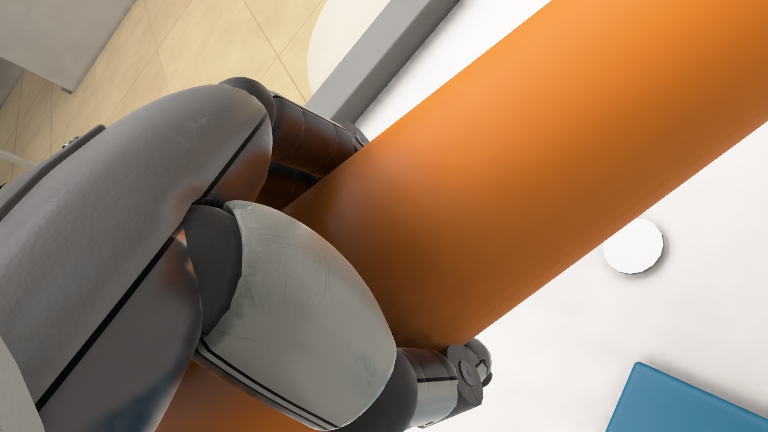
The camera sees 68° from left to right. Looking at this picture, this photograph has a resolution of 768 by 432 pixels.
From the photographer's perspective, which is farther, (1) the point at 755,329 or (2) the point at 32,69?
(2) the point at 32,69

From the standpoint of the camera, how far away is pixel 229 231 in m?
0.08

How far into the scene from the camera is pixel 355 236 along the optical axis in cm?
11.5

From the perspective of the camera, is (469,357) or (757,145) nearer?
(469,357)

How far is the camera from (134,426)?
0.198ft

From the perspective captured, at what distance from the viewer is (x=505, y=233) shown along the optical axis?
113 mm

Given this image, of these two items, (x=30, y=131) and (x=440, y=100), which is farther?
(x=30, y=131)

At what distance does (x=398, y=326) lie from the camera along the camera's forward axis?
11.6 cm

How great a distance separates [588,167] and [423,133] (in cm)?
3.3

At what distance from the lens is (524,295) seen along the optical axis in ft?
0.41

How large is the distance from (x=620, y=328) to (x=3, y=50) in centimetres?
446.9

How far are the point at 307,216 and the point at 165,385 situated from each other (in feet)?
0.20

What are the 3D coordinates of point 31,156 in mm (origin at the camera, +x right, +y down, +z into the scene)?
(-2594, -438, 4232)

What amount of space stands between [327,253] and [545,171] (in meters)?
0.05

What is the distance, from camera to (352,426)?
0.09 meters

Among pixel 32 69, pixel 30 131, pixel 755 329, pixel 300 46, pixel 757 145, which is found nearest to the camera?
pixel 755 329

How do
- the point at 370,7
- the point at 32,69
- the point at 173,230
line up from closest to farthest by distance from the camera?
the point at 173,230
the point at 370,7
the point at 32,69

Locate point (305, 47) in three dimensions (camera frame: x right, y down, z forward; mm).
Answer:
(-288, -617, 2107)

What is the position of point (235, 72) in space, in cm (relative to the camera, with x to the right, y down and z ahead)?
(-62.7, -60.6, 242.7)

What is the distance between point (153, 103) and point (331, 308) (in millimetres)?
46

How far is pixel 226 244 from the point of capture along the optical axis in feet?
0.25

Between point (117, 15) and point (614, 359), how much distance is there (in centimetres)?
431.7

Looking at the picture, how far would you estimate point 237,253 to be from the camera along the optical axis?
0.254 feet
